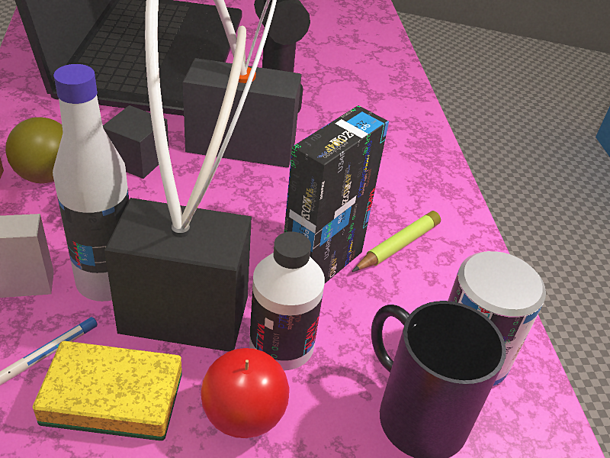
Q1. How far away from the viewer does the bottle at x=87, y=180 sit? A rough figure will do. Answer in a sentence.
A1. From where the picture was taken, the bottle at x=87, y=180 is about 564 millimeters away.

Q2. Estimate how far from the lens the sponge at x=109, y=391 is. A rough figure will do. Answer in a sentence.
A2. From where the picture was taken, the sponge at x=109, y=391 is about 560 millimeters away.

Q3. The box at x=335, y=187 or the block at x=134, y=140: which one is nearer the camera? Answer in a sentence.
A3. From the camera's viewpoint, the closer of the box at x=335, y=187 and the block at x=134, y=140 is the box.

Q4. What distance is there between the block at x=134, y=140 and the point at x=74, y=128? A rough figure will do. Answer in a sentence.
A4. The distance separating the block at x=134, y=140 and the point at x=74, y=128 is roughly 224 millimeters.

